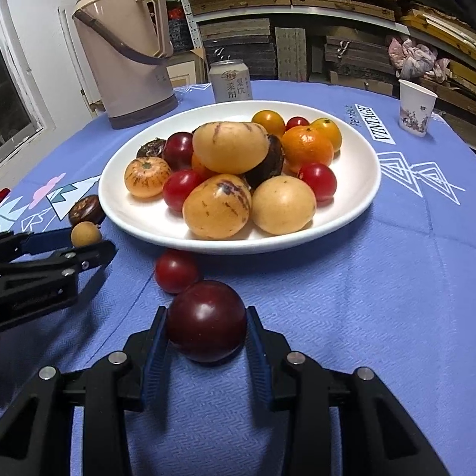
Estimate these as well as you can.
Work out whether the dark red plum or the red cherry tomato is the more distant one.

the red cherry tomato

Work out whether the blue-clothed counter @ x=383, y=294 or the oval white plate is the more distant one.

the oval white plate

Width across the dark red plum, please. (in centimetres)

about 3.9 cm

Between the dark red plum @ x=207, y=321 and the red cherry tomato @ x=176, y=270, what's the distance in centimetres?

about 4.4 cm

